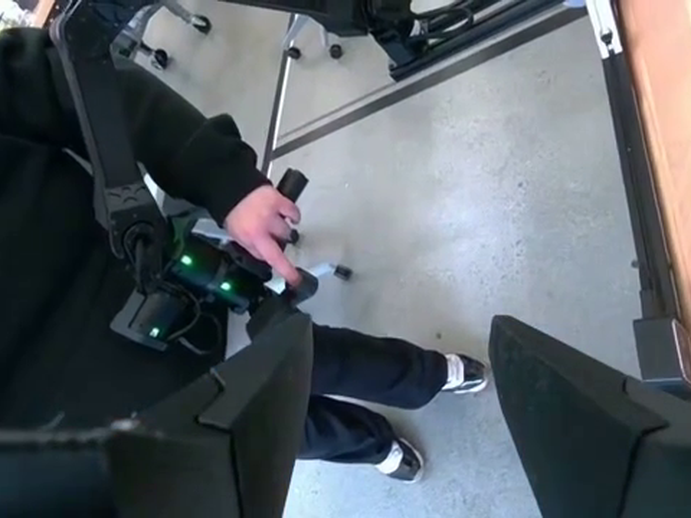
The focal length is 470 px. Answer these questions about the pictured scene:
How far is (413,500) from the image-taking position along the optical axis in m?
1.303

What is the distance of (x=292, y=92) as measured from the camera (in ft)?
8.377

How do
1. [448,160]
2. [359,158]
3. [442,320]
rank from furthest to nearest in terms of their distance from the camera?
[359,158] > [448,160] > [442,320]

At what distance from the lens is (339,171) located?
6.706ft

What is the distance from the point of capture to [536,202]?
1393 millimetres

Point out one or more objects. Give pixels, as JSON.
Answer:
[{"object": "person", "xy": [78, 216]}]

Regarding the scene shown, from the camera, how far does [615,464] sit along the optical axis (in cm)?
6.1

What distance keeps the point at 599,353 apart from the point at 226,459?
1.275 m

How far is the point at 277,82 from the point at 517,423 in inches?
112.10

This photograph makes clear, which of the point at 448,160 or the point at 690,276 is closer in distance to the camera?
the point at 690,276

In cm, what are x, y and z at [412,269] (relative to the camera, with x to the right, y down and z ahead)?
(23.0, 3.6, 159.7)

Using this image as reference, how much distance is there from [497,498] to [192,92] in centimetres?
331.7

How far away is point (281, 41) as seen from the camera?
286.0 cm

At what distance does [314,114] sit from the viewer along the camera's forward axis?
7.675 ft

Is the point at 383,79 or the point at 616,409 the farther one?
the point at 383,79

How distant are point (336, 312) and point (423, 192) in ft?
1.805

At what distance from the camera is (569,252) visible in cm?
127.5

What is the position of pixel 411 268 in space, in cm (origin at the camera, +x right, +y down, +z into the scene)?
(22.6, 3.1, 160.2)
